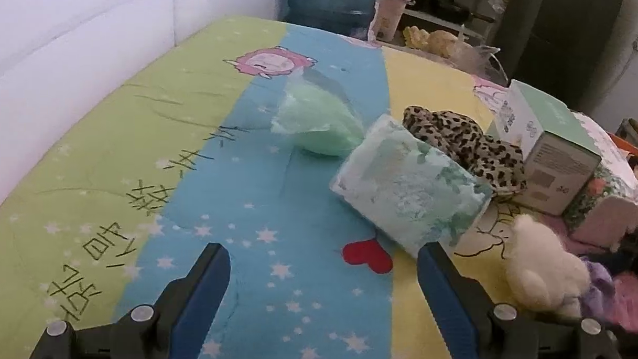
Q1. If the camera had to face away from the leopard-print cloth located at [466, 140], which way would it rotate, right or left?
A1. left

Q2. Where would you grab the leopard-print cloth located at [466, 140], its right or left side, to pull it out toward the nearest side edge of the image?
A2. right

